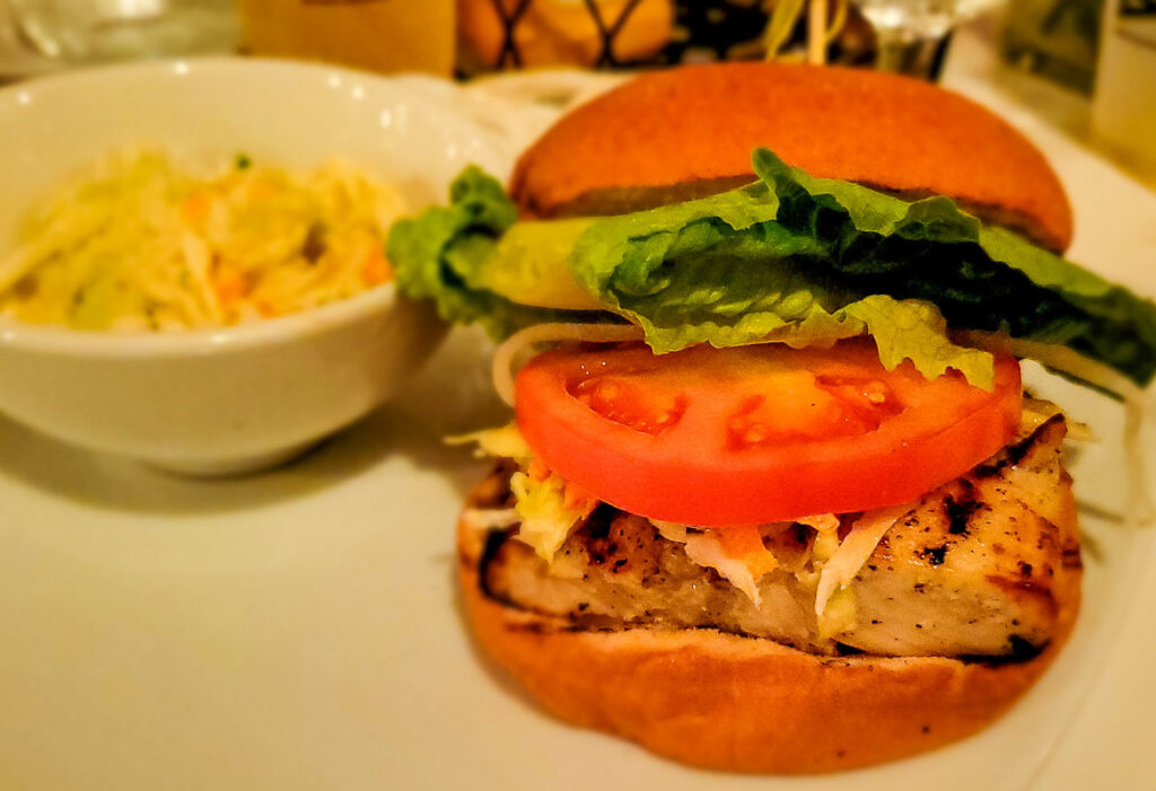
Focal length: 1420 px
Longest visible extent of the grilled chicken breast? Answer in cm. Digits only. 10.3
Could you estimate how far the shredded cabbage at pixel (x=855, y=553) is from the camera? Answer in cm. Digits only. 23.7
